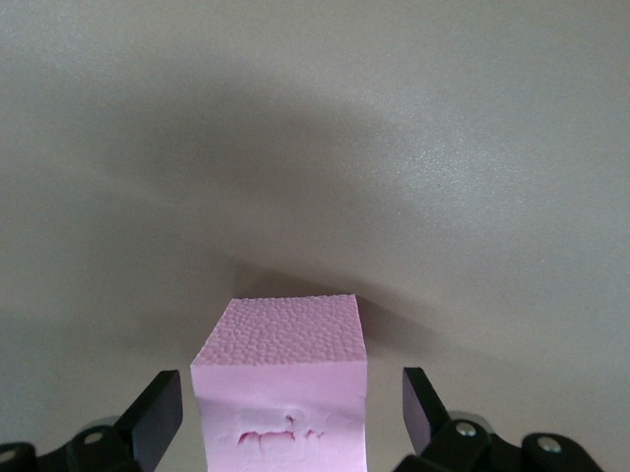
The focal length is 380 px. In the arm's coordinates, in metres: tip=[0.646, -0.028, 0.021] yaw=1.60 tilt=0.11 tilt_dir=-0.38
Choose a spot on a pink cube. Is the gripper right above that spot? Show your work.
Pink cube: at (282, 383)
Spot straight below the gripper: (292, 376)
Error right in the picture ≈ 0.002 m
Error up in the picture ≈ 0.025 m
Picture right, in the arm's axes = (cos(yaw), sin(yaw)) = (cos(1.60), sin(1.60)) = (-0.029, 1.000)
Picture up, in the arm's axes = (-sin(yaw), cos(yaw)) = (-1.000, -0.029)
Move = error right × picture right + error up × picture up = 0.002 × (-0.029, 1.000) + 0.025 × (-1.000, -0.029) = (-0.025, 0.001) m
Target = tip + move = (0.646, -0.028) + (-0.025, 0.001) = (0.621, -0.027) m
Length of the move = √((-0.025)² + 0.001²) = 0.025 m
Lined up (within 0.02 m)? 0.025 ≥ 0.02, so no
